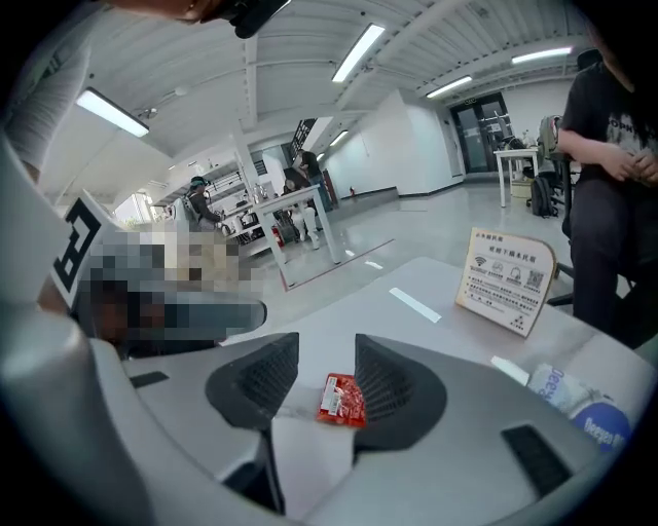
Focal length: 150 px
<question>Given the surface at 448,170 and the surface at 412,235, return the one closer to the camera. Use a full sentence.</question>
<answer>Out of the surface at 448,170 and the surface at 412,235, closest to the camera is the surface at 412,235.</answer>
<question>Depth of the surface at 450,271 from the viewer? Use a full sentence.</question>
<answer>From the lens, the surface at 450,271 is about 0.26 meters away.</answer>
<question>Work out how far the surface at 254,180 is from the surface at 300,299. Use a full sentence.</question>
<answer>The surface at 300,299 lies at a distance from the surface at 254,180 of about 2.86 meters.</answer>
